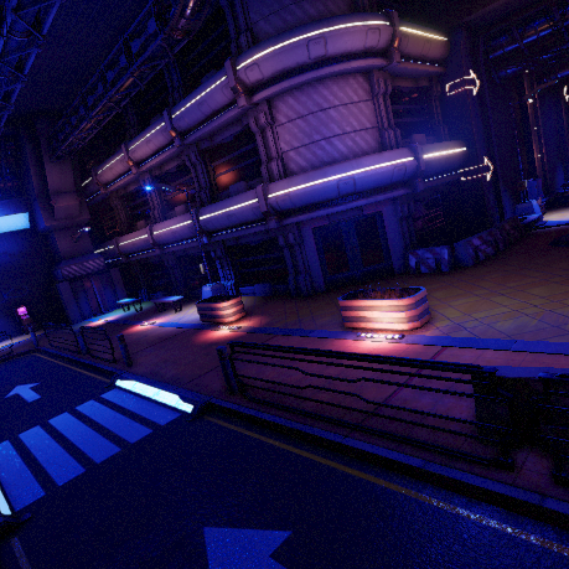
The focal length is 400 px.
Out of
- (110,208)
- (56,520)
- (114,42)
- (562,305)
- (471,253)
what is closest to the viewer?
(56,520)

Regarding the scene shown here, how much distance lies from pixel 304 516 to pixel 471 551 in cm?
184

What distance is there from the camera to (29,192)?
977 inches

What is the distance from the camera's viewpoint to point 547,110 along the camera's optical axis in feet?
93.6

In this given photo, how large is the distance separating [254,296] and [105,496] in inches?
515

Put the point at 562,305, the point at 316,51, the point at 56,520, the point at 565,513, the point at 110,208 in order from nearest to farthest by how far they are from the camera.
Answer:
the point at 565,513 < the point at 56,520 < the point at 562,305 < the point at 316,51 < the point at 110,208

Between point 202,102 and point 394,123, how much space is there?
794cm

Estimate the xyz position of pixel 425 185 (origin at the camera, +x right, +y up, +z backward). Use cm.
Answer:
(559, 397, -1631)

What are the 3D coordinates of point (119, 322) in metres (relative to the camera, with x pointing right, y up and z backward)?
(-8.95, -2.08, -20.85)

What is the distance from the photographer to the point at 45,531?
18.5 feet

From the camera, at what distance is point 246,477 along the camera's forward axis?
5.88 metres

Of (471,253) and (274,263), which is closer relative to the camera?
(471,253)

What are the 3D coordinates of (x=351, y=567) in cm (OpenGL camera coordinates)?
(67, -288, -410)

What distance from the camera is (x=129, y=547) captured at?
499 centimetres

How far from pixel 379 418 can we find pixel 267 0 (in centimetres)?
1465

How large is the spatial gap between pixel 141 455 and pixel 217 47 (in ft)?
52.1

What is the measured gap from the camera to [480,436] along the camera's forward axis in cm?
480

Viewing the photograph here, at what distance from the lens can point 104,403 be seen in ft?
33.5

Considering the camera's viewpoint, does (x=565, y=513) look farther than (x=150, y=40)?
No

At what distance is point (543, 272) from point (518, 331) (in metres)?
4.65

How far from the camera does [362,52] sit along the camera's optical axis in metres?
14.2

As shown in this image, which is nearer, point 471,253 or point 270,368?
point 270,368

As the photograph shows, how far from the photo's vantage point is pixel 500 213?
2041 cm
